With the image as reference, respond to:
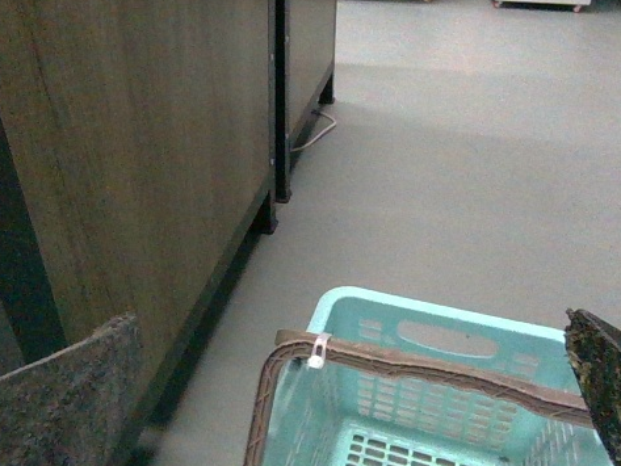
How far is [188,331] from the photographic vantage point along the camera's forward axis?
0.660 meters

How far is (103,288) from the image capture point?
436mm

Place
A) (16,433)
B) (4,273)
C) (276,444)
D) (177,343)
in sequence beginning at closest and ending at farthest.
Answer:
(16,433)
(4,273)
(276,444)
(177,343)

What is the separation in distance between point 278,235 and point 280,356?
2.052 feet

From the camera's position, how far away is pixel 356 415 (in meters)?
0.687

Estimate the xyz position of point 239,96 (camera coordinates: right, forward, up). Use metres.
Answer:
(-0.104, 0.760, 0.200)

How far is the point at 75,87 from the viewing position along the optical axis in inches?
14.19

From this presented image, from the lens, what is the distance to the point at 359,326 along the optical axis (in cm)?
62.8

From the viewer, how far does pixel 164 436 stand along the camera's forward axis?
657 millimetres

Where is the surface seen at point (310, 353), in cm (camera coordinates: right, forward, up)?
(0.0, 39.5, -9.0)

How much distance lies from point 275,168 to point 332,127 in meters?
0.430

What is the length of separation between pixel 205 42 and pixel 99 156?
264 millimetres

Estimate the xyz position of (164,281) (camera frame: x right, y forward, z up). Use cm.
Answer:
(-15.9, 57.0, -5.3)

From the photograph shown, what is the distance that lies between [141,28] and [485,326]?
1.490ft

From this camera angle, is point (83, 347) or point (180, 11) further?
point (180, 11)

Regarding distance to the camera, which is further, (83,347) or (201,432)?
(201,432)

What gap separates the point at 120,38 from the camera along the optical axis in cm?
41.4

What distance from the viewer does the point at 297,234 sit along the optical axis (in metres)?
1.019

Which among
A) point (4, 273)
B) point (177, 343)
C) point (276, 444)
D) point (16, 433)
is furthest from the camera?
point (177, 343)

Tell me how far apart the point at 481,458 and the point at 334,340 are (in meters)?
0.375

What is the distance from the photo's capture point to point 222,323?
825 millimetres

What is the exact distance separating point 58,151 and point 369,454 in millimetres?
512

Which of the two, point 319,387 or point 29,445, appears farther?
point 319,387
